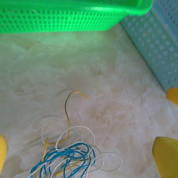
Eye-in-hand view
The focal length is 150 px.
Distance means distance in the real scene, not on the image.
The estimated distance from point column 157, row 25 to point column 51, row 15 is 220 mm.
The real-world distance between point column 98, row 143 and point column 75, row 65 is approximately 147 mm.
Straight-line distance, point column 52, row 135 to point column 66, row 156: 37 mm.
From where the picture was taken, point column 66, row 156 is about 211 mm away.
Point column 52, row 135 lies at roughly 216 mm from the camera.
